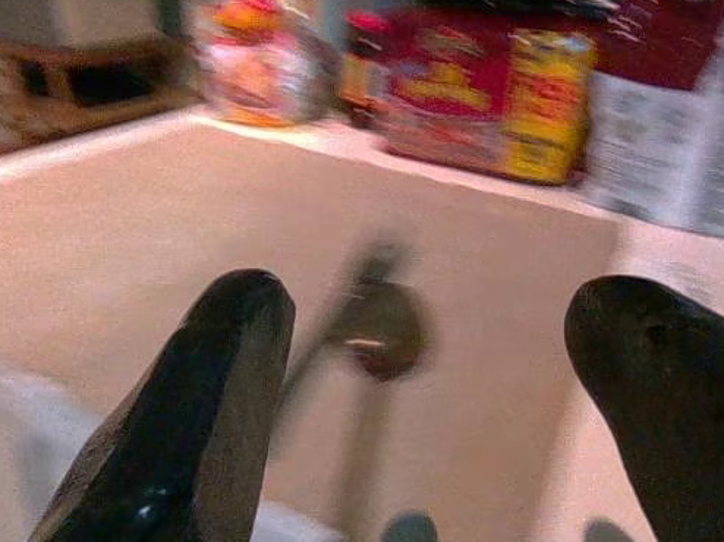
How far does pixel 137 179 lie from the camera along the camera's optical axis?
44.7 centimetres

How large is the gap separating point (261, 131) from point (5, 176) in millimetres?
220

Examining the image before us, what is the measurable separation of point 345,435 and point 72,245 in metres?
0.22

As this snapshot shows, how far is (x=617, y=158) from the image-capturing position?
0.42 m

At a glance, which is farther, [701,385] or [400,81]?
[400,81]

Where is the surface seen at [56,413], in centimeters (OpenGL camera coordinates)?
(-11.6, -5.4, -23.3)

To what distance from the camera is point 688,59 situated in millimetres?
374

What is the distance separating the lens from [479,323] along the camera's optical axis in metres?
0.29

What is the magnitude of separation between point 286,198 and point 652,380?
369 mm

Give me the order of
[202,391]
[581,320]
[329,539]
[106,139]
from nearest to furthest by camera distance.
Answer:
1. [202,391]
2. [581,320]
3. [329,539]
4. [106,139]

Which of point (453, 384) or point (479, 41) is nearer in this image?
point (453, 384)

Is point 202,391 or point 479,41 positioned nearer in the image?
point 202,391

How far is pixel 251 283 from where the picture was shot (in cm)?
9.7

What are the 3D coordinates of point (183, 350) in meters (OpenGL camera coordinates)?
(-0.022, -0.010, -0.075)

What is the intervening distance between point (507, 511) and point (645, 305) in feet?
0.43

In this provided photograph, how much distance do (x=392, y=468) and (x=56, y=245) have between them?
0.25 metres

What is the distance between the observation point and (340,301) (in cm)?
30.4

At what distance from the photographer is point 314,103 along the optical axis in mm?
594

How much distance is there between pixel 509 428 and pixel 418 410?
36mm

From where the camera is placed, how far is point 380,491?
7.91 inches

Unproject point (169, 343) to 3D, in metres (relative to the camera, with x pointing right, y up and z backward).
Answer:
(-0.025, -0.009, -0.078)

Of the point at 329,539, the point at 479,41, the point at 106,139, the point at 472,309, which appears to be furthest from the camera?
the point at 106,139

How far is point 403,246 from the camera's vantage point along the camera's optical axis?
0.36 meters
